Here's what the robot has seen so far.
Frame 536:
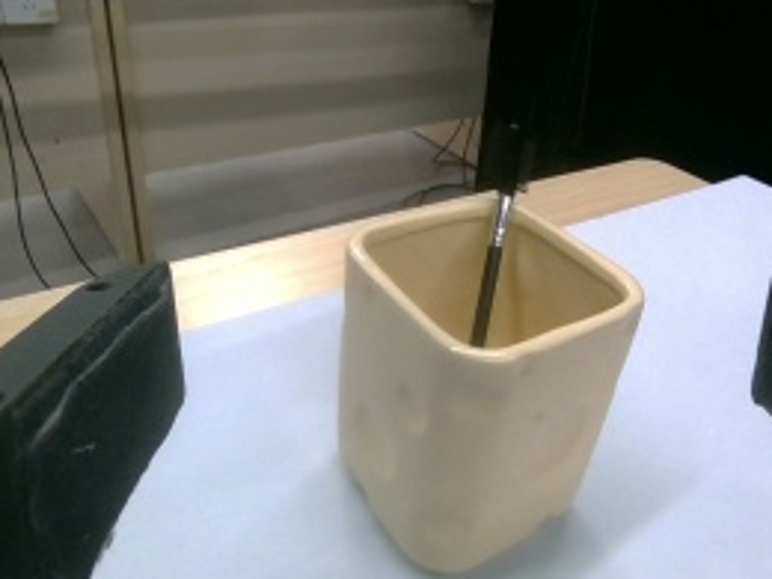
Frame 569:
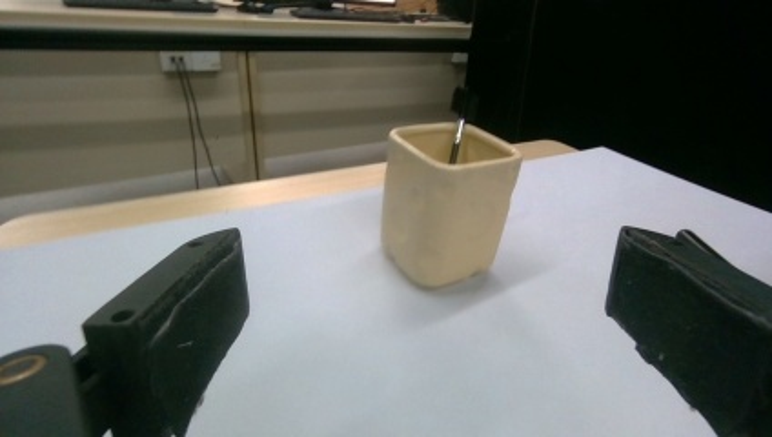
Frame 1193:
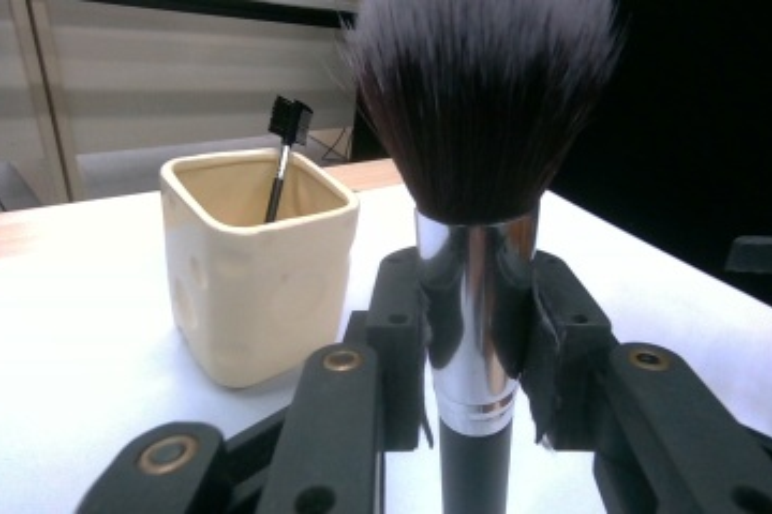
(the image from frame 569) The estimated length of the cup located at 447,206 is 0.134 metres.
